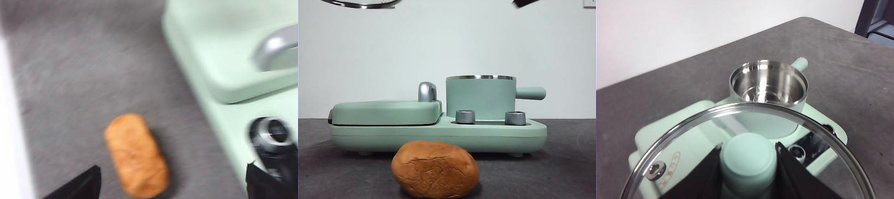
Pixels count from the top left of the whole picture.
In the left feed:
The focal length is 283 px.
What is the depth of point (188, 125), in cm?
36.6
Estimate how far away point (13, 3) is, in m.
0.44
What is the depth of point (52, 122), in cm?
34.7
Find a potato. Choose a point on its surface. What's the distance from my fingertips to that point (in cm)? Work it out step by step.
Where the fingertips would meet: pixel (175, 173), depth ~ 12.3 cm
Potato: pixel (137, 155), depth ~ 29.3 cm
Forward = object depth - fingertip depth = 29.3 - 12.3 = 17.0 cm
Right of the fingertips ~ -3.8 cm
Down from the fingertips ~ 2.1 cm
Distance = sqrt(forward**2 + right**2 + down**2) = sqrt(17.0**2 + (-3.8)**2 + 2.1**2) = 17.5 cm
